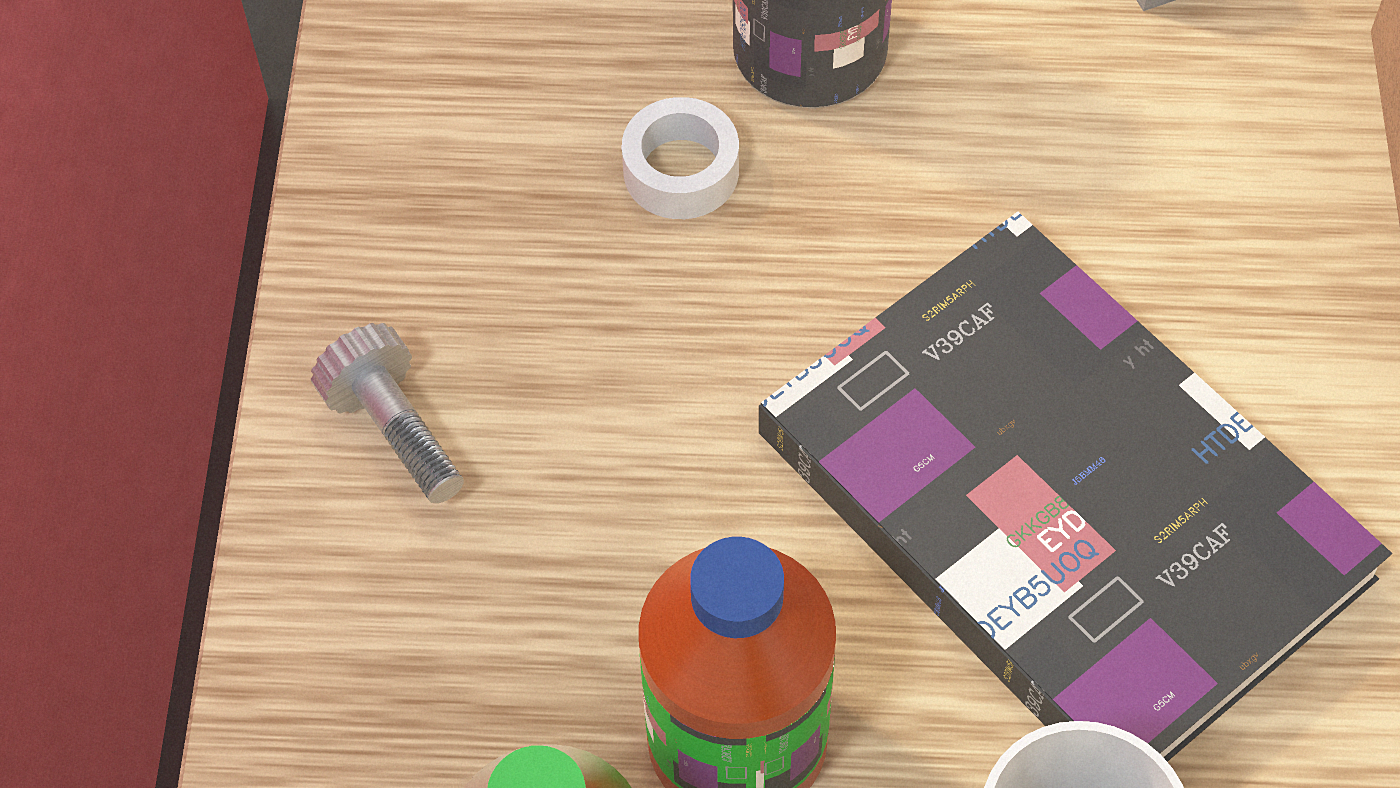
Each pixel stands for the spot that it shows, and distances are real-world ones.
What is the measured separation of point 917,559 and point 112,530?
71.1cm

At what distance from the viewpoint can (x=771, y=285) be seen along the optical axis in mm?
1002

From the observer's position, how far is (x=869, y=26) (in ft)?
3.30

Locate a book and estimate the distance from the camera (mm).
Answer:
(1070, 494), 927 mm

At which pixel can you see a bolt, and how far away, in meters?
[375, 389], 0.949 meters

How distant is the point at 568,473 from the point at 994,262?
188mm

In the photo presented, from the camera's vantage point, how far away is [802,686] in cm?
81.0

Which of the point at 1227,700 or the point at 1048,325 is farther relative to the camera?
the point at 1048,325

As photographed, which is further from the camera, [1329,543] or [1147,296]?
[1147,296]

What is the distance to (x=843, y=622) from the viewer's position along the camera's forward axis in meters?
0.93

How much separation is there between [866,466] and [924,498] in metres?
0.03

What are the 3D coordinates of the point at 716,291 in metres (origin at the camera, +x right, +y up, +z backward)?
(0.007, 0.041, -1.001)

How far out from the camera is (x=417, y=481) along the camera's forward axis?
93.8 centimetres

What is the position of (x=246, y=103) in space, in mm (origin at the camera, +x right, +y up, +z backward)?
(-330, 212, -1802)

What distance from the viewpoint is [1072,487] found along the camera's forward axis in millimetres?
929

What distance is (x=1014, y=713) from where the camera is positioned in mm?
908

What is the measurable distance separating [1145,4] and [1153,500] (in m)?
0.25

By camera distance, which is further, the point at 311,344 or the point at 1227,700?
the point at 311,344

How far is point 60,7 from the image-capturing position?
134.1 centimetres
